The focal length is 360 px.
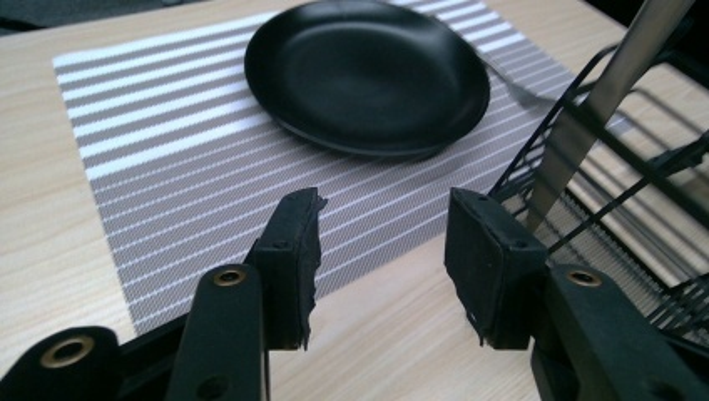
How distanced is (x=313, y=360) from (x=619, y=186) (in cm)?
27.8

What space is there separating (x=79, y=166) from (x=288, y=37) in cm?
20.2

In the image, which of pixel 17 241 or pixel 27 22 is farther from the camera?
pixel 27 22

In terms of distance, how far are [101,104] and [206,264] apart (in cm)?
17.6

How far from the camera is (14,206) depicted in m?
0.236

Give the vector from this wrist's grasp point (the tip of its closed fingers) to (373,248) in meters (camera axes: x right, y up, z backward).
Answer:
(0.003, -0.024, -0.131)

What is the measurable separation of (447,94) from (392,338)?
0.707 ft

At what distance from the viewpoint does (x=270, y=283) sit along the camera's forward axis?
76 millimetres

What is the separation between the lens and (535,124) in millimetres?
331

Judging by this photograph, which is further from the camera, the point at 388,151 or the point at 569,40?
the point at 569,40

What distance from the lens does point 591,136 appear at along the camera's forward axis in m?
0.152

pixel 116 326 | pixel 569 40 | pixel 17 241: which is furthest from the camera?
pixel 569 40

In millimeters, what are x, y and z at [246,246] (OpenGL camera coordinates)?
(-70, -30, -237)

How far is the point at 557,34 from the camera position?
16.64 inches

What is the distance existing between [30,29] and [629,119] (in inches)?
69.54

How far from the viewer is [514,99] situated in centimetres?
34.7

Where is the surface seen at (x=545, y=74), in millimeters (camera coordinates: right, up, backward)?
(199, 132, -375)

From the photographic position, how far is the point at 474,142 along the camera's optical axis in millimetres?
308

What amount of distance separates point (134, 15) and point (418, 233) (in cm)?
35.4

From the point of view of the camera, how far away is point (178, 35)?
350 mm

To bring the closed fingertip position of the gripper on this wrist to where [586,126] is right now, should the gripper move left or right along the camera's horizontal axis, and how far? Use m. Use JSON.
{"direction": "right", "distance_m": 0.087}

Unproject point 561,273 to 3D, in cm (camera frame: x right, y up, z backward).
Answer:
(4.0, -1.4, -7.0)

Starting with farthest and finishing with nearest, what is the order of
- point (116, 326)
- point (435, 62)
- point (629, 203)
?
point (435, 62) → point (629, 203) → point (116, 326)

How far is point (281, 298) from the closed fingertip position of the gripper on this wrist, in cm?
4.7

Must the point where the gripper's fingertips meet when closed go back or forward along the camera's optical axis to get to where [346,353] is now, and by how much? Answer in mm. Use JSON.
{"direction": "forward", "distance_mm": 93}

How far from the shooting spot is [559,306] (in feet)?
0.215
